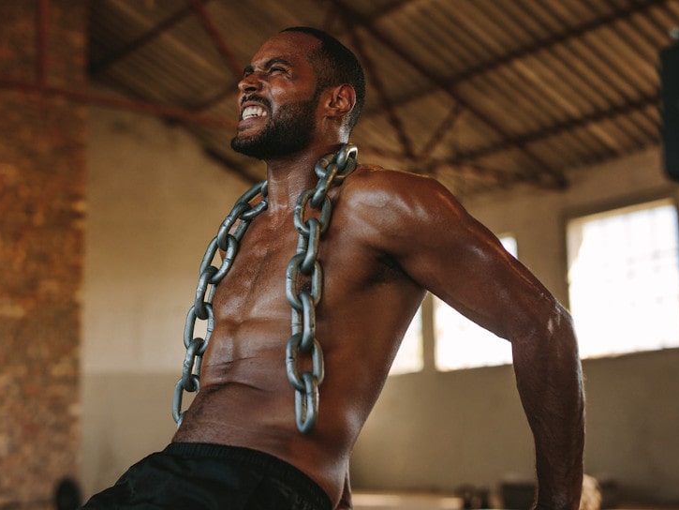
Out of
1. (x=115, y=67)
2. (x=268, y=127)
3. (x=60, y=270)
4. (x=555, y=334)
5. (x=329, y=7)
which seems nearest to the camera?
(x=555, y=334)

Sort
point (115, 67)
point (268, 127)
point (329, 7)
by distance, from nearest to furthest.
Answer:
1. point (268, 127)
2. point (329, 7)
3. point (115, 67)

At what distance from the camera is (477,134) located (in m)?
11.8

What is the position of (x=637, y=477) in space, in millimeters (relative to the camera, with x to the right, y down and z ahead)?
(3184, 2378, 10816)

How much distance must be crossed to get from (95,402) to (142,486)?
1164cm

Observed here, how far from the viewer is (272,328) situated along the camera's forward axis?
1.61m

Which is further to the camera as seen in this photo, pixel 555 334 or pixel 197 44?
pixel 197 44

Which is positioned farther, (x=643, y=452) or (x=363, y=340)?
(x=643, y=452)

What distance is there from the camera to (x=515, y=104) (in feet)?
36.4

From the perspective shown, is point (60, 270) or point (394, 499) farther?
point (394, 499)

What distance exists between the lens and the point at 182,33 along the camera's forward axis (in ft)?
38.9

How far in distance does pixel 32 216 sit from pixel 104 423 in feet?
15.6

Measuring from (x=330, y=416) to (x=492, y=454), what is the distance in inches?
441

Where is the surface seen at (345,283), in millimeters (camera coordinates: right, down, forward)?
(9, 46, 1608)

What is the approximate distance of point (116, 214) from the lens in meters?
13.3

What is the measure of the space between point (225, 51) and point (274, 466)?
314 inches

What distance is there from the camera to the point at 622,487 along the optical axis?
1087 cm

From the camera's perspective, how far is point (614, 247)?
11.2 meters

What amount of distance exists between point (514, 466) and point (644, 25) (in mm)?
5469

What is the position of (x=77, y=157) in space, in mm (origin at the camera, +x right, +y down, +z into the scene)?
(-2339, -873, 8981)

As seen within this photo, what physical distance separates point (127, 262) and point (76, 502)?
5.32 meters

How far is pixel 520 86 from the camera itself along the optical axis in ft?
35.3

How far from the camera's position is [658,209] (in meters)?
10.9
